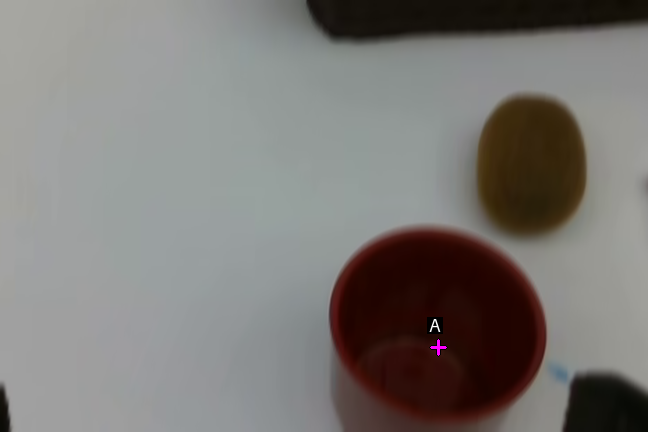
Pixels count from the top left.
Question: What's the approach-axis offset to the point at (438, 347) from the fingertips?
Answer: ~24.5 cm

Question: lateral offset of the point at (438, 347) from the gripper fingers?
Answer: 8.2 cm to the right

